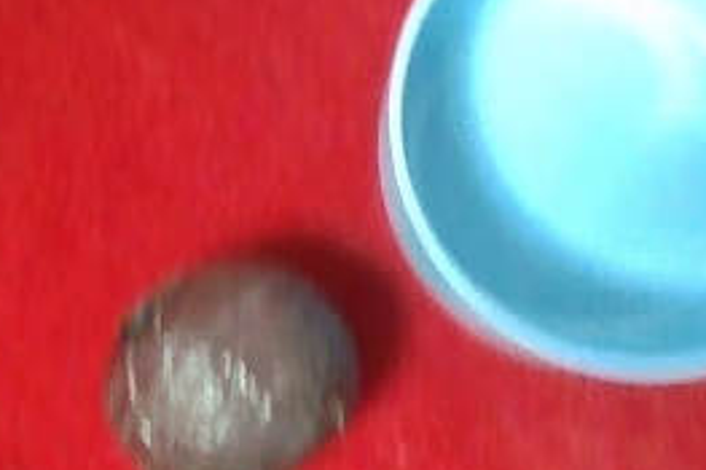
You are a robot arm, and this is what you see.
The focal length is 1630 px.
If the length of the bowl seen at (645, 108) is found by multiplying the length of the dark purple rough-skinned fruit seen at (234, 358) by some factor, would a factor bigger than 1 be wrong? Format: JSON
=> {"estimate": "no"}
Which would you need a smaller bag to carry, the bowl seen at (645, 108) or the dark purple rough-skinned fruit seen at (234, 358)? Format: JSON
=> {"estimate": "the dark purple rough-skinned fruit"}
